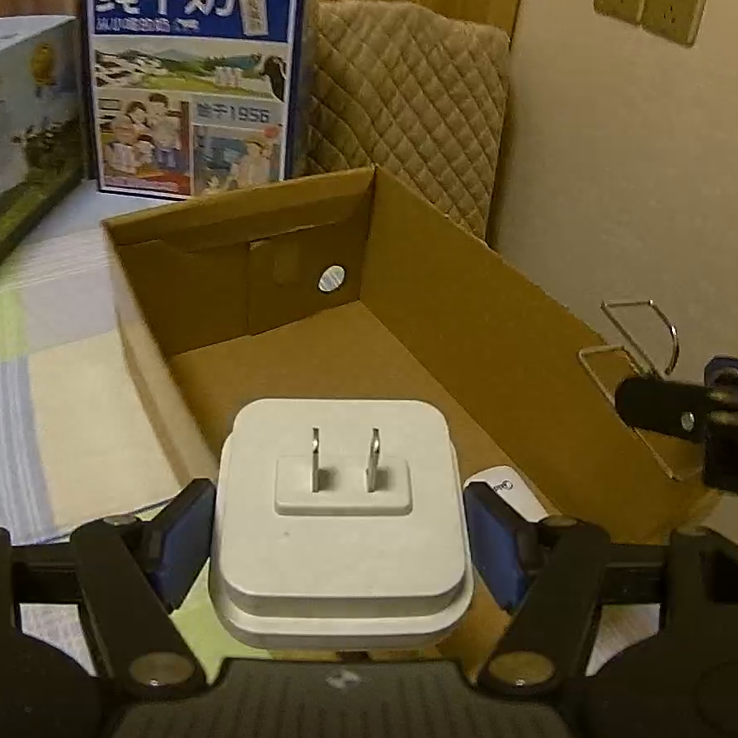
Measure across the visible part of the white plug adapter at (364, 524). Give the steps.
Actual span ≈ 5.2 cm
Edge pixels: (213, 524), (465, 524)
Apparent span = 465 - 213 = 252 px
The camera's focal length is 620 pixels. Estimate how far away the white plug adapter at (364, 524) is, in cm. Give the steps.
Distance from the camera = focal length · actual span / apparent span = 620 · 5.2 / 252 = 12.8 cm
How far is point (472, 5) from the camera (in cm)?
77.5
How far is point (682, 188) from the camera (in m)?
0.699
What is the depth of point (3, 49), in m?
0.438
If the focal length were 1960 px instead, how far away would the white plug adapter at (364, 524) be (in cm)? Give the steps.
Distance from the camera = focal length · actual span / apparent span = 1960 · 5.2 / 252 = 40.4 cm
